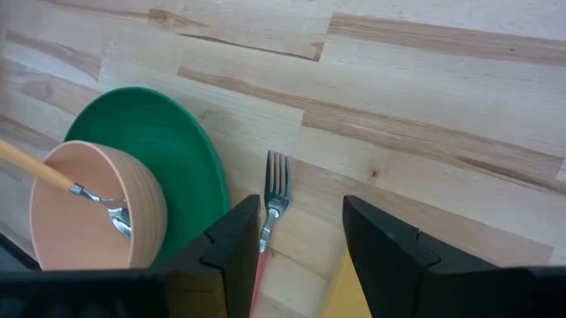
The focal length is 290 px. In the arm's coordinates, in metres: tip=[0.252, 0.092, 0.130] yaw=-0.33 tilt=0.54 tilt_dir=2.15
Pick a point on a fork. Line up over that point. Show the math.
Fork: pixel (278, 172)
Where the gripper would land: (369, 175)
Offset right in the image ≈ -0.082 m
Offset up in the image ≈ 0.001 m
Image right, in the arm's axes = (cos(yaw), sin(yaw)) = (cos(-0.33), sin(-0.33)) = (0.946, -0.324)
Image up, in the arm's axes = (-sin(yaw), cos(yaw)) = (0.324, 0.946)
Move = offset right × image right + offset up × image up = -0.082 × (0.946, -0.324) + 0.001 × (0.324, 0.946) = (-0.077, 0.028) m
New position = tip + move = (0.252, 0.092) + (-0.077, 0.028) = (0.175, 0.120) m
Distance to move = √((-0.077)² + 0.028²) = 0.082 m
Lined up already (within 0.02 m)? 0.082 ≥ 0.02, so no
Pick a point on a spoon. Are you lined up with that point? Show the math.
Spoon: pixel (44, 171)
Where the gripper would land: (369, 175)
Offset right in the image ≈ -0.296 m
Offset up in the image ≈ 0.000 m
Image right, in the arm's axes = (cos(yaw), sin(yaw)) = (cos(-0.33), sin(-0.33)) = (0.946, -0.324)
Image up, in the arm's axes = (-sin(yaw), cos(yaw)) = (0.324, 0.946)
Move = offset right × image right + offset up × image up = -0.296 × (0.946, -0.324) + 0.000 × (0.324, 0.946) = (-0.280, 0.096) m
New position = tip + move = (0.252, 0.092) + (-0.280, 0.096) = (-0.028, 0.188) m
Distance to move = √((-0.280)² + 0.096²) = 0.296 m
Lined up (within 0.02 m)? 0.296 ≥ 0.02, so no
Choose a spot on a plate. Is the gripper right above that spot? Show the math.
Plate: pixel (134, 120)
Where the gripper would land: (369, 175)
Offset right in the image ≈ -0.253 m
Offset up in the image ≈ 0.055 m
Image right, in the arm's axes = (cos(yaw), sin(yaw)) = (cos(-0.33), sin(-0.33)) = (0.946, -0.324)
Image up, in the arm's axes = (-sin(yaw), cos(yaw)) = (0.324, 0.946)
Move = offset right × image right + offset up × image up = -0.253 × (0.946, -0.324) + 0.055 × (0.324, 0.946) = (-0.222, 0.134) m
New position = tip + move = (0.252, 0.092) + (-0.222, 0.134) = (0.030, 0.226) m
Distance to move = √((-0.222)² + 0.134²) = 0.259 m
Lined up (within 0.02 m)? 0.259 ≥ 0.02, so no
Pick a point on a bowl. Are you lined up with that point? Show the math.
Bowl: pixel (80, 243)
Where the gripper would land: (369, 175)
Offset right in the image ≈ -0.309 m
Offset up in the image ≈ -0.086 m
Image right, in the arm's axes = (cos(yaw), sin(yaw)) = (cos(-0.33), sin(-0.33)) = (0.946, -0.324)
Image up, in the arm's axes = (-sin(yaw), cos(yaw)) = (0.324, 0.946)
Move = offset right × image right + offset up × image up = -0.309 × (0.946, -0.324) + (-0.086) × (0.324, 0.946) = (-0.320, 0.019) m
New position = tip + move = (0.252, 0.092) + (-0.320, 0.019) = (-0.068, 0.111) m
Distance to move = √((-0.320)² + 0.019²) = 0.321 m
Lined up (within 0.02 m)? 0.321 ≥ 0.02, so no
